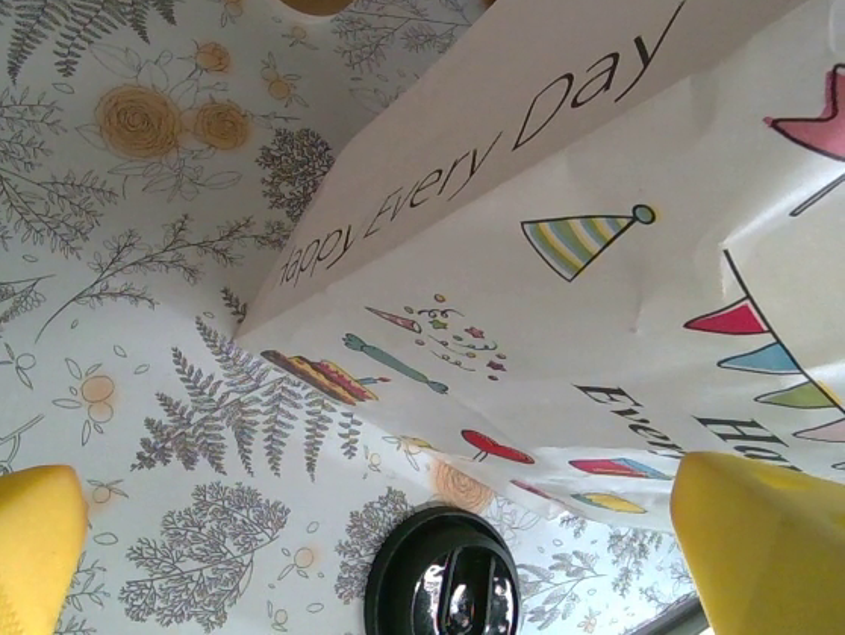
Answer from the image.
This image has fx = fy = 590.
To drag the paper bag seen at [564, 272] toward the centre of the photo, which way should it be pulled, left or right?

Left

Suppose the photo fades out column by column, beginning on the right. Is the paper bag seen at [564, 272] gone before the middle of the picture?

Yes

